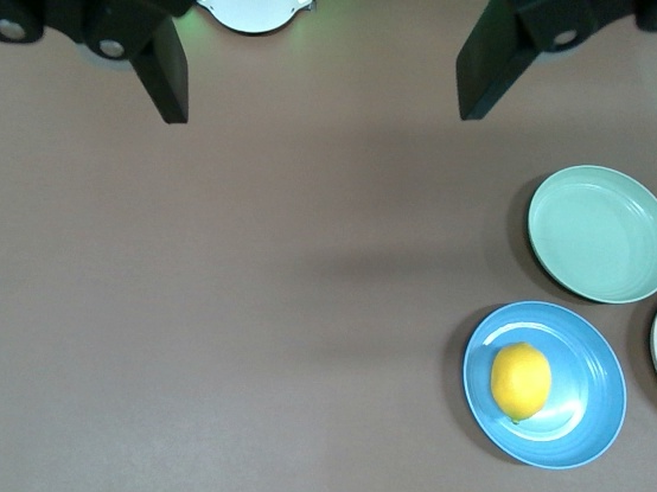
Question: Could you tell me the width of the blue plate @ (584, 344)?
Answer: Probably around 201 mm.

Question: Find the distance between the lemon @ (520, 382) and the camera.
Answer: Estimated at 507 mm.

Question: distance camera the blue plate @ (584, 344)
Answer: Maybe 571 mm.

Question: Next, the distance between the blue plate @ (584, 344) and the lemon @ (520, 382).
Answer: Around 135 mm.

